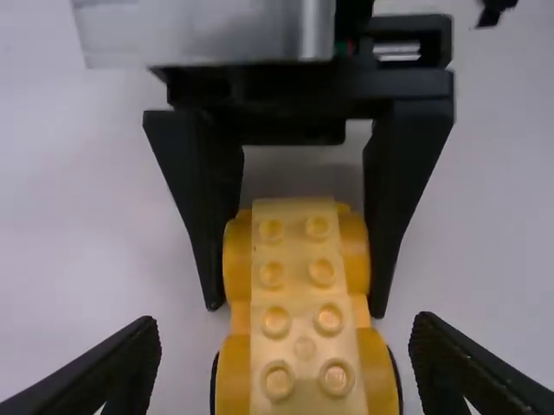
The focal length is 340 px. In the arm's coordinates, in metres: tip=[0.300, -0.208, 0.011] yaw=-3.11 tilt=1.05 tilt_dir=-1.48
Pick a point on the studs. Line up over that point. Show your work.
Studs: pixel (277, 322)
Where the gripper would land: (289, 340)
Offset right in the image ≈ -0.004 m
Offset up in the image ≈ 0.006 m
Image right, in the arm's axes = (cos(yaw), sin(yaw)) = (cos(-3.11), sin(-3.11)) = (-1.000, -0.032)
Image up, in the arm's axes = (-sin(yaw), cos(yaw)) = (0.032, -1.000)
Move = offset right * image right + offset up * image up = -0.004 * (-1.000, -0.032) + 0.006 * (0.032, -1.000) = (0.004, -0.006) m
Target = tip + move = (0.300, -0.208) + (0.004, -0.006) = (0.304, -0.214) m
Length of the move = sqrt(0.004^2 + (-0.006)^2) = 0.007 m
Lined up before moving (within 0.02 m)? 0.007 < 0.02, so yes
